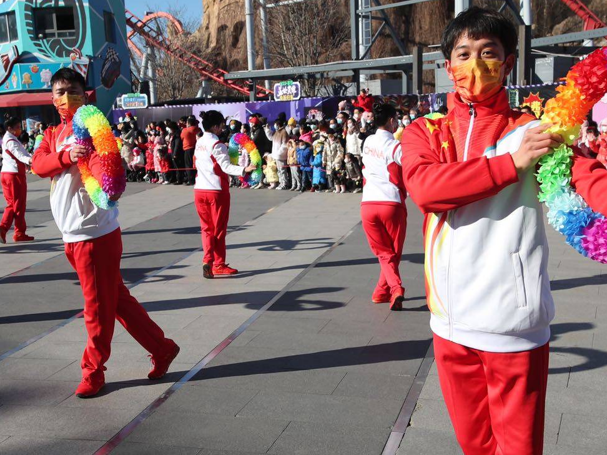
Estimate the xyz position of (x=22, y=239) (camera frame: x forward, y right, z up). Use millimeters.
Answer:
(10697, -4126, -187)

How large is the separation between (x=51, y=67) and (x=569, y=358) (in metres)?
36.6

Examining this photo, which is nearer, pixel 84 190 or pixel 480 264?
pixel 480 264

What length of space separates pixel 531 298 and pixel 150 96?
3649cm

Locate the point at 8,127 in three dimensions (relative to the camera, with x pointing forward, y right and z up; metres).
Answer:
(10.46, -4.20, 1.41)

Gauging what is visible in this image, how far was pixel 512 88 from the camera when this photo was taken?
1633 centimetres

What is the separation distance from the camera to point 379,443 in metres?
3.93

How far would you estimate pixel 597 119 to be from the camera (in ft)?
45.5

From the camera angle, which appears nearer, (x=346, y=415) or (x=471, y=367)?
(x=471, y=367)

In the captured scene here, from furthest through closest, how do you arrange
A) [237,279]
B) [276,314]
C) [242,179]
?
[242,179], [237,279], [276,314]

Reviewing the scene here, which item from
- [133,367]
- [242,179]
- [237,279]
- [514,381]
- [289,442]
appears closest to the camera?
[514,381]

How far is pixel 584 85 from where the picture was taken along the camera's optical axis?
2.50 m

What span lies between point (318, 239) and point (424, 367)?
17.4 feet

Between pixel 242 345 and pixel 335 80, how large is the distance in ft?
121

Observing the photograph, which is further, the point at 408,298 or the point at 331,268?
the point at 331,268

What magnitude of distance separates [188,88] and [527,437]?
5157cm

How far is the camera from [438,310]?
8.56 feet

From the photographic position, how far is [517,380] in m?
2.45

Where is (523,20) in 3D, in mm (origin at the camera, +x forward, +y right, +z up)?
(29191, 8841, 8255)

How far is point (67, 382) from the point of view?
5.09 meters

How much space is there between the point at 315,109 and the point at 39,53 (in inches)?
902

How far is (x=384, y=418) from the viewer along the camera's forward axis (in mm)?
4260

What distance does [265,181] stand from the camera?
56.0ft
